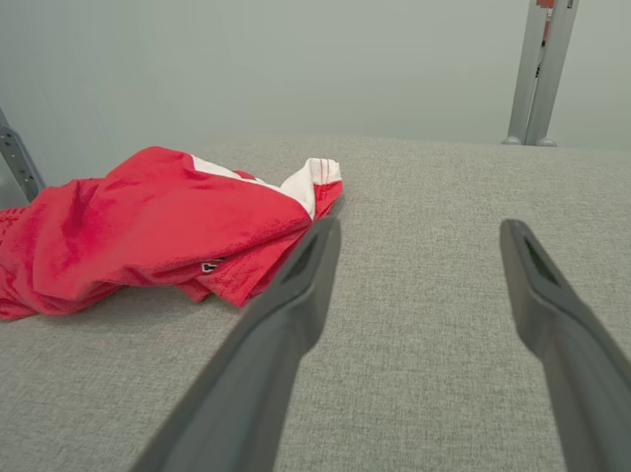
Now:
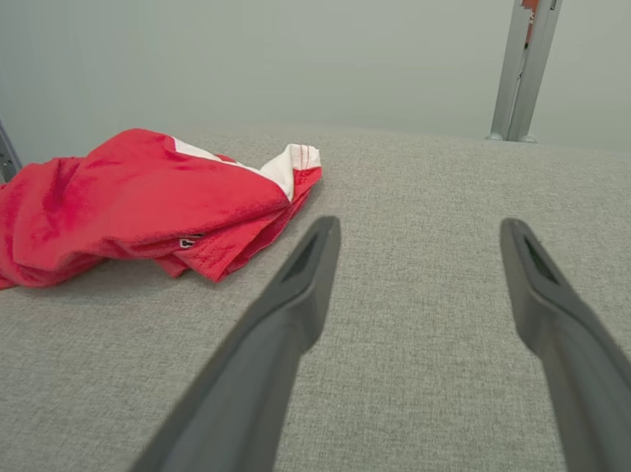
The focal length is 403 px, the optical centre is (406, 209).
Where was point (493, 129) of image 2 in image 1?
[510, 132]
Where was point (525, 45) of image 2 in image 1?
[542, 43]
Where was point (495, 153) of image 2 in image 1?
[519, 159]
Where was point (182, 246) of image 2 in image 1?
[204, 270]
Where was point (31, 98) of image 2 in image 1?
[50, 114]
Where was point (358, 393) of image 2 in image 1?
[392, 426]
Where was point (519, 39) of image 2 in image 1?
[536, 38]
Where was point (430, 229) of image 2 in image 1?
[457, 243]
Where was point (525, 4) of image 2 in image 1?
[540, 3]
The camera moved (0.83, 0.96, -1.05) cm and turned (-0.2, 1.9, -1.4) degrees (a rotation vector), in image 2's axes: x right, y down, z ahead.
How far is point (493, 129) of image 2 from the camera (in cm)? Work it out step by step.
In image 1: (510, 132)
Lens distortion: small
With the camera's turn undone = (510, 132) rotated by (0.2, -1.9, 1.4) degrees = (498, 134)
Parallax in x = 498 - 493 = 5 px, too small to triangulate
Estimated depth ≈ 77.5 cm
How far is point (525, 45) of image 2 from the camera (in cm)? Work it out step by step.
In image 1: (542, 43)
Lens distortion: small
With the camera's turn undone = (542, 43) rotated by (0.2, -1.9, 1.4) degrees = (531, 46)
Parallax in x = 531 - 525 = 6 px, too small to triangulate
Estimated depth ≈ 69.1 cm
